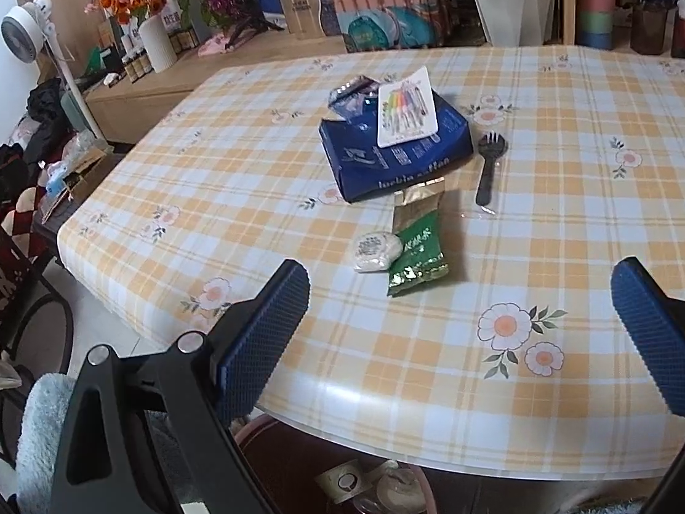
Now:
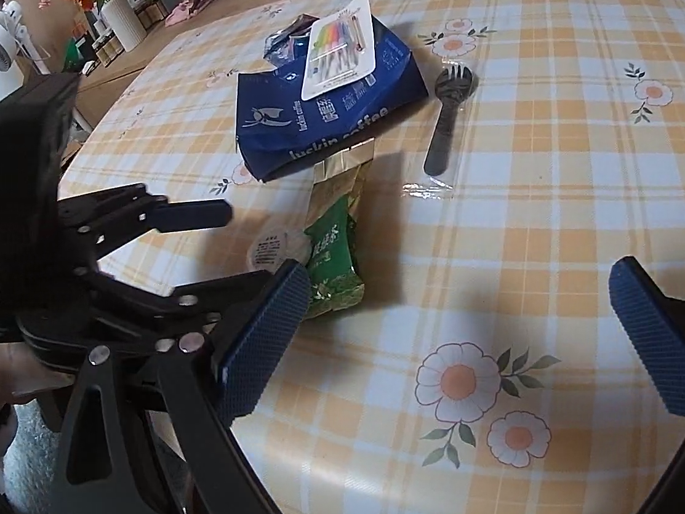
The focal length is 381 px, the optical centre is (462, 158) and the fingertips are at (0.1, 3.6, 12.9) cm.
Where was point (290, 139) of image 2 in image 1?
[377, 174]
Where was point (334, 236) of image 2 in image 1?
[426, 236]
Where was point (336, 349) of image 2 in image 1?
[421, 311]
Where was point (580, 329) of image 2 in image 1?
[578, 295]
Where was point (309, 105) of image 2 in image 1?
[385, 151]
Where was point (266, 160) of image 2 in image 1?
[360, 187]
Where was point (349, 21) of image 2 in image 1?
[412, 91]
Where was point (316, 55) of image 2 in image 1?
[387, 113]
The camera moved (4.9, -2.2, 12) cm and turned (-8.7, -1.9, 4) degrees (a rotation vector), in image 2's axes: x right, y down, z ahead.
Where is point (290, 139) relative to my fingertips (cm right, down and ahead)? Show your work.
Same point in image 1: (377, 174)
Lens distortion: too large to triangulate
Estimated depth ≈ 24.7 cm
Right of the camera ≈ -12.0 cm
Down from the camera ≈ -1.3 cm
From the fingertips = (right, down, depth) − fingertips = (-12.0, -1.3, 24.7) − (0.1, 3.6, 12.9) = (-12.1, -4.9, 11.8) cm
Between the fingers? no
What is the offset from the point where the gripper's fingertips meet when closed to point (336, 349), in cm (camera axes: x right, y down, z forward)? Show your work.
Same point in image 1: (421, 311)
Lens distortion: too large to triangulate
Estimated depth ≈ 16.8 cm
Right of the camera ≈ -6.4 cm
Down from the camera ≈ 9.7 cm
From the fingertips = (right, down, depth) − fingertips = (-6.4, 9.7, 16.8) − (0.1, 3.6, 12.9) = (-6.5, 6.1, 3.9) cm
Between the fingers? no
